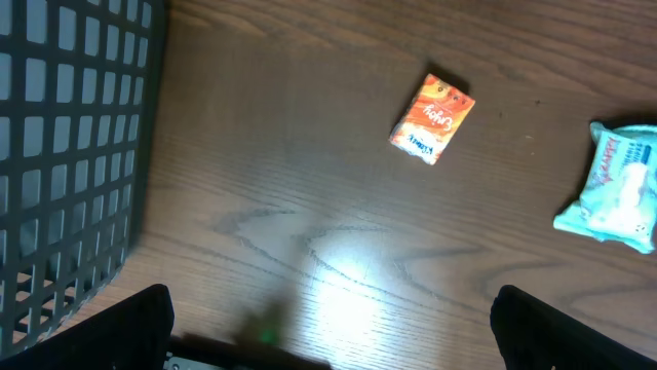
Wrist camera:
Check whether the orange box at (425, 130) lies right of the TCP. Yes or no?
yes
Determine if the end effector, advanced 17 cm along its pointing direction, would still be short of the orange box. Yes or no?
yes
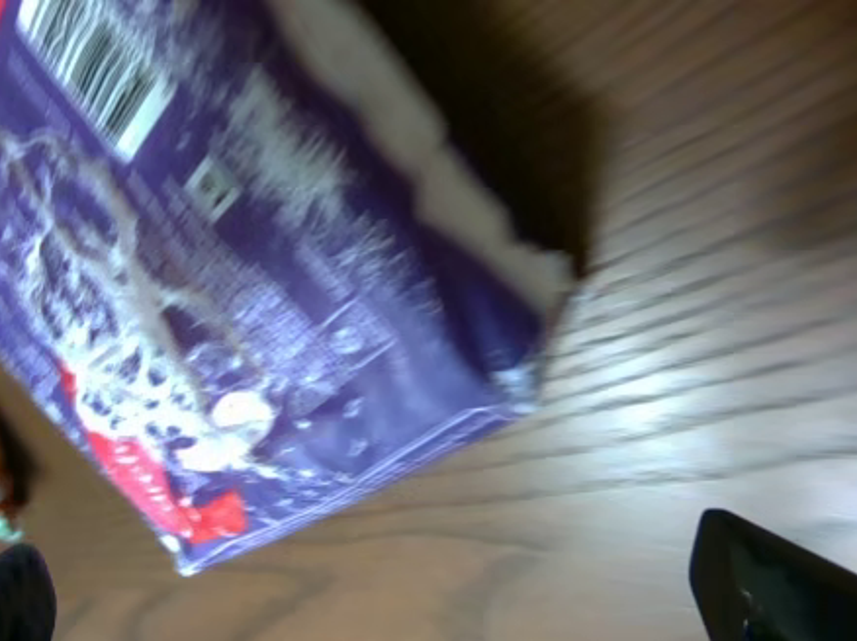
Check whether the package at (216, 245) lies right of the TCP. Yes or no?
no
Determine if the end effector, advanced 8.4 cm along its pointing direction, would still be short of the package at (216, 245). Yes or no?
no
